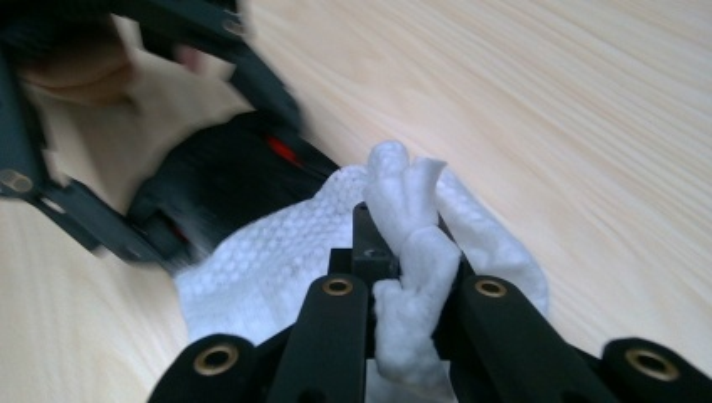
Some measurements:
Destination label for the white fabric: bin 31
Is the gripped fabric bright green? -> No, the gripped fabric is white.
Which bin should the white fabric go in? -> The white fabric should go in bin 31.
Give me the range from the camera to the point at (219, 168). Roughly is fine. Write numbers in words. -> fourteen centimetres
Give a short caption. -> Gripper pinching textured fabric on a pale surface
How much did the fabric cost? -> Can't tell from the photo.
